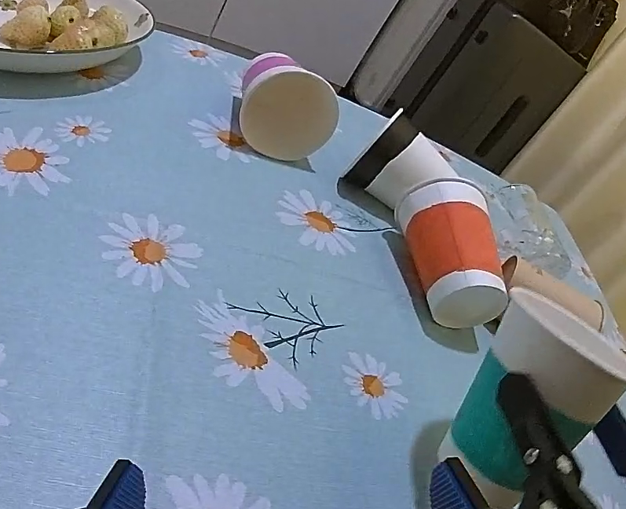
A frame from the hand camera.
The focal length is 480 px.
Compared with the point at (x=320, y=263), the point at (x=367, y=160) is farther from the lens by 5.3 cm.
When the point at (x=551, y=89) and the point at (x=231, y=411) are compared by camera distance, the farther is the point at (x=551, y=89).
The picture puts the point at (x=120, y=108) at a depth of 33.7 cm.
The camera is separated from the point at (x=385, y=133) by 36.2 cm.
The point at (x=480, y=210) has a depth from the camera of 34.0 cm.
The point at (x=120, y=108) and the point at (x=231, y=411) are 24.8 cm apart.
